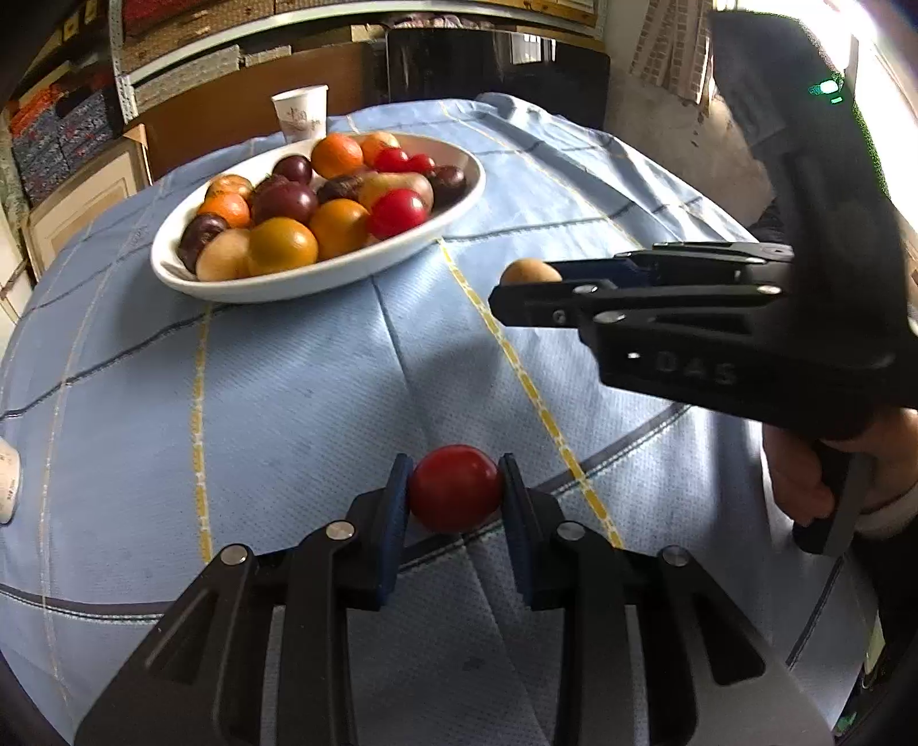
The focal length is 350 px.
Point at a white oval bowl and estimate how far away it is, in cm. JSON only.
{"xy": [345, 270], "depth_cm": 15.6}
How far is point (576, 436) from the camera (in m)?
0.15
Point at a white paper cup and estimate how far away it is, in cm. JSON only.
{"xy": [300, 112], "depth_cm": 30.7}
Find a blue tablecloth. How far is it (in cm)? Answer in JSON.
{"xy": [287, 402], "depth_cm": 14.8}
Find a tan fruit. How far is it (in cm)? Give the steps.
Location: (528, 271)
Edges: (503, 272), (554, 269)
Size in the image = sqrt((554 - 503)**2 + (272 - 269)**2) = 51 px
Real size ~ 2.3 cm
Distance = focal length * real size / size in the image = 350 * 2.3 / 51 = 15.8 cm
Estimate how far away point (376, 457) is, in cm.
13.6
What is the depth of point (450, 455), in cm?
10.8
